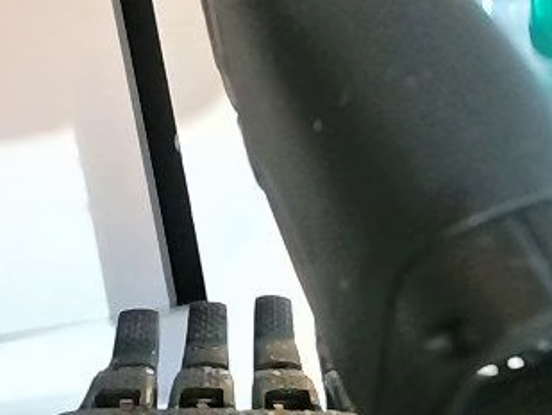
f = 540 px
Depth estimate for the spot at pixel x=61, y=398, please. Answer in m. Tell me briefly.
0.32 m from the camera.
Depth estimate for the spot at pixel x=215, y=124, please. Answer in m. Tell me briefly.
0.30 m from the camera.
Depth estimate for the spot at pixel x=106, y=319, please. Answer in m. Tell me briefly.
0.32 m from the camera.
Depth estimate for the spot at pixel x=270, y=272, please. Answer in m. Tell me briefly.
0.30 m from the camera.
Depth estimate for the spot at pixel x=77, y=365, please. Answer in m. Tell me briefly.
0.32 m from the camera.
Depth estimate for the spot at pixel x=238, y=215, please. Answer in m. Tell me briefly.
0.30 m from the camera.
What's the distance from my viewpoint to the spot at pixel x=209, y=81? Answer in m. Tell me briefly.
Estimated at 0.30 m.
